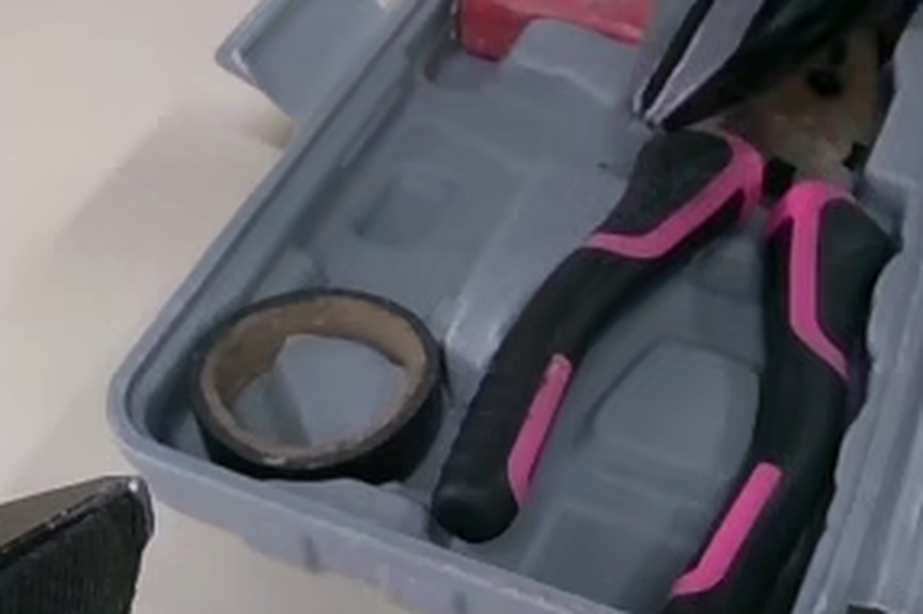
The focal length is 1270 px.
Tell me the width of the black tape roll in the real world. 4.1 centimeters
